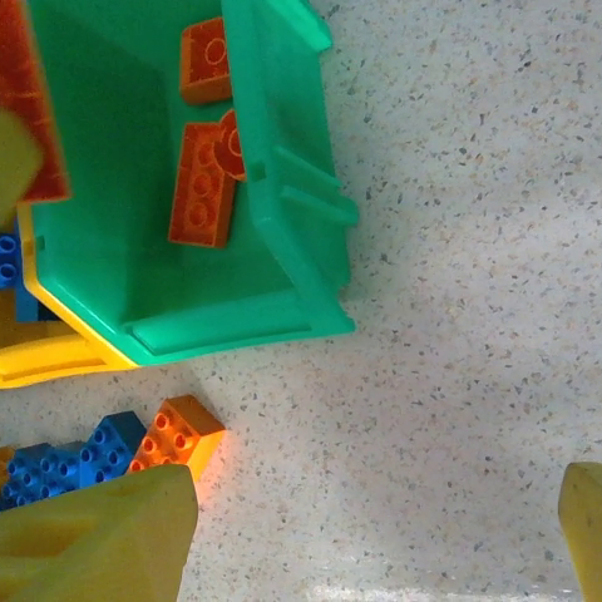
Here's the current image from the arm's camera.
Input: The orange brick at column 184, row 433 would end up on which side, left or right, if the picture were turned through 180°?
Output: Right.
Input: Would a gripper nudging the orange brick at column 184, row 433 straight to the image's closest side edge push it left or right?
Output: Left.
